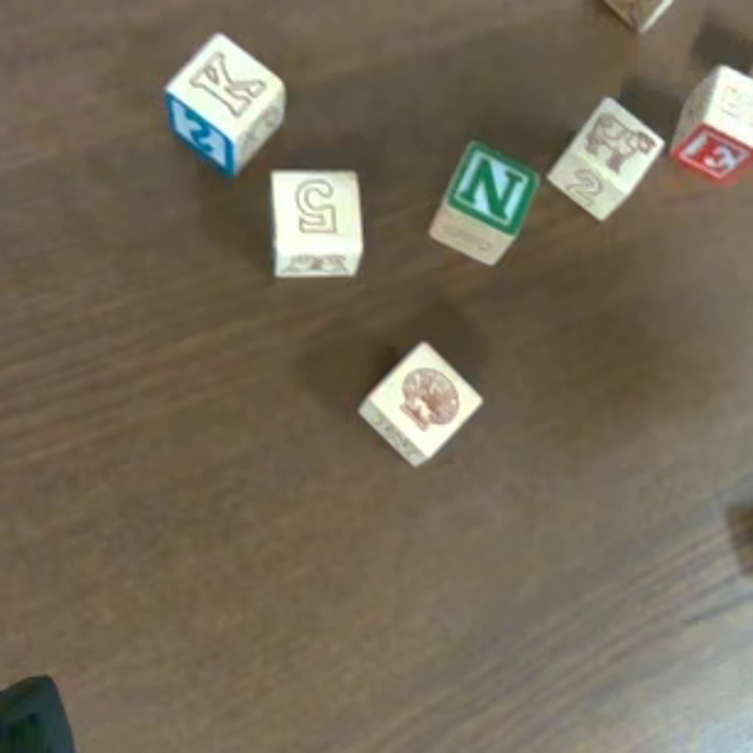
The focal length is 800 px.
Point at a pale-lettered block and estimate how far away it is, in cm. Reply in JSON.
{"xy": [226, 99], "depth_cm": 28.0}
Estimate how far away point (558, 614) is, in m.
0.311
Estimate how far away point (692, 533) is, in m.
0.331
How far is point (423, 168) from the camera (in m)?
0.328
